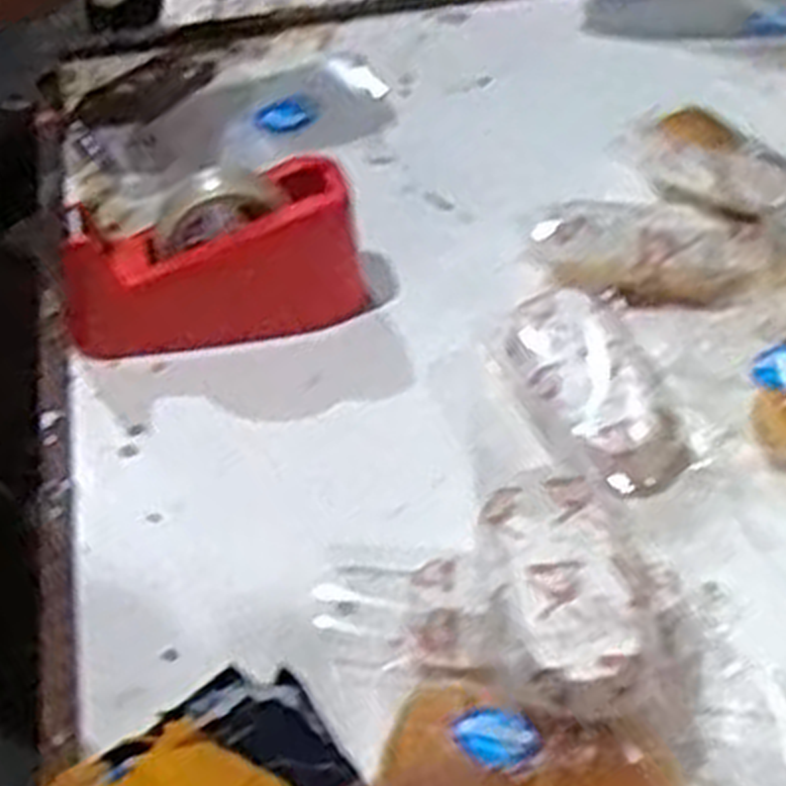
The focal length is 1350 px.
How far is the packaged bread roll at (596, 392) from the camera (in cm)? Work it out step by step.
Edges: (534, 296), (651, 495)
Real size ≈ 14.1 cm
Size in the image = √((651 − 534)² + (495 − 296)²) = 231 px
Depth = focal length × real size / size in the image = 1350 × 14.1 / 231 = 82.4 cm
